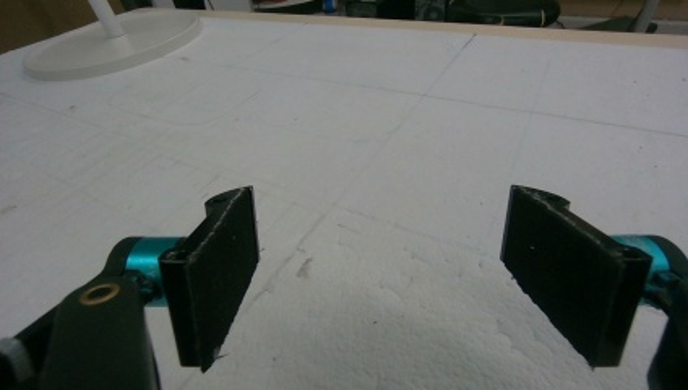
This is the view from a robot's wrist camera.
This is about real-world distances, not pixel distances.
Input: Calculate the distance from point column 463, row 20 to point column 281, row 332.
Output: 114.6 centimeters
Input: Calculate the distance from point column 367, row 31 to point column 567, row 303.
Output: 36.3 centimeters
Input: Calculate the distance from point column 109, row 283 to point column 286, row 358.
Output: 8.0 centimeters
Input: Tell me the distance from the camera to point column 109, row 283.
Output: 6.3 centimeters
Input: Which is nearer to the camera, would you say: point column 463, row 20 or point column 567, row 303?
Output: point column 567, row 303
Input: In this picture, how far from the camera is point column 281, row 332?
Output: 13.4 centimeters
Input: the depth at point column 317, row 291?
Output: 14.6 centimeters
